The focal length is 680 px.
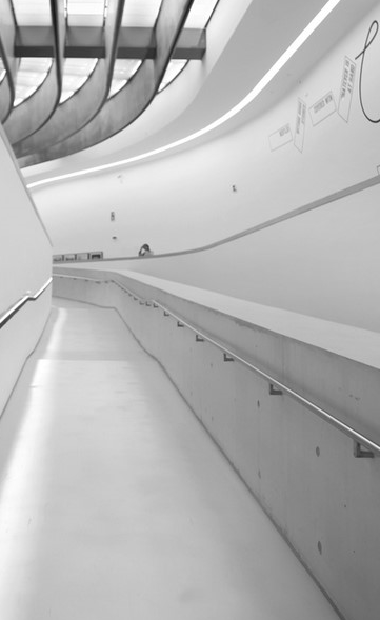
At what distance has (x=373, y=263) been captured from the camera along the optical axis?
4106mm

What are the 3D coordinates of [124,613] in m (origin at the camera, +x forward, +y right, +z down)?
(2.25, -0.21, 0.98)

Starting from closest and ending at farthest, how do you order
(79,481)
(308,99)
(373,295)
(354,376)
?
(354,376), (79,481), (373,295), (308,99)

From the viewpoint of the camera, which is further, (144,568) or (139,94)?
(139,94)

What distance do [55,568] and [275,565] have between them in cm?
81

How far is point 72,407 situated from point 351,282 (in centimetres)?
215

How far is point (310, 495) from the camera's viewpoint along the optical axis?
2480 millimetres

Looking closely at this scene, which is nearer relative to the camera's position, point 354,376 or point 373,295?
point 354,376

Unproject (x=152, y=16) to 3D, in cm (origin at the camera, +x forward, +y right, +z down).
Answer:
(894, -52, -400)

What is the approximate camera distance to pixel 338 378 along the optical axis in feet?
7.39

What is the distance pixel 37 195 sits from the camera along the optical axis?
23.7m

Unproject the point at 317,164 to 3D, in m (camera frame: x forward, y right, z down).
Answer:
(8.25, 1.55, -1.79)

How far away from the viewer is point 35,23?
8982mm

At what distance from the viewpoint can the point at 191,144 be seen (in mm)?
13899

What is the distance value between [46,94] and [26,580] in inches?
457

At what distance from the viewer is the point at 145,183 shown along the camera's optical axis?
1699cm

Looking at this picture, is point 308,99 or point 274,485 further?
point 308,99

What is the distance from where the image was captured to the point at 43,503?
10.2 ft

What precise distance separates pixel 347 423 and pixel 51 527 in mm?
1419

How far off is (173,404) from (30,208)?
147 inches

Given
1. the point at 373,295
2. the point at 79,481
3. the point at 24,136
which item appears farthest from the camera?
the point at 24,136

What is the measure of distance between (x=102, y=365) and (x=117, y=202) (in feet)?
41.2

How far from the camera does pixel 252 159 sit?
11.3 metres
